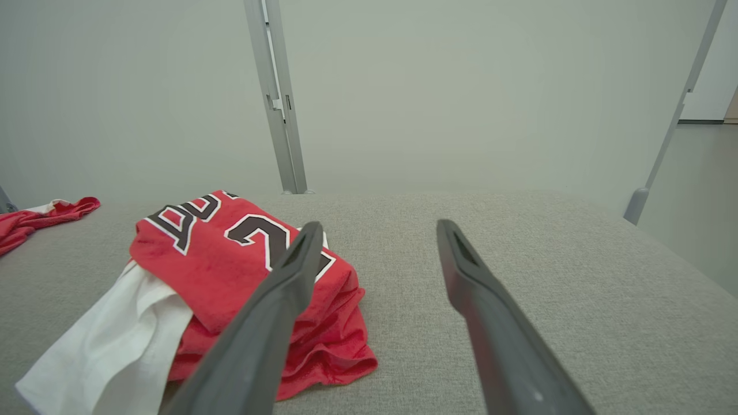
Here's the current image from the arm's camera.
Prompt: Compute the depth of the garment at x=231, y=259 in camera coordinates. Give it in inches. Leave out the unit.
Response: 7.5

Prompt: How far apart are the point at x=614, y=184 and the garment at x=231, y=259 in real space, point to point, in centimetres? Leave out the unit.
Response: 97.8

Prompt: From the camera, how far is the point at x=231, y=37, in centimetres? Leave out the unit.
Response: 65.3

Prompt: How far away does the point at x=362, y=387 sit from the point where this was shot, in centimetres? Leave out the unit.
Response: 20.3

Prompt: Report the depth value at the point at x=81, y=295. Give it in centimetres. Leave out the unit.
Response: 28.9

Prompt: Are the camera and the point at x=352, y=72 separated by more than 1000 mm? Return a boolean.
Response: false

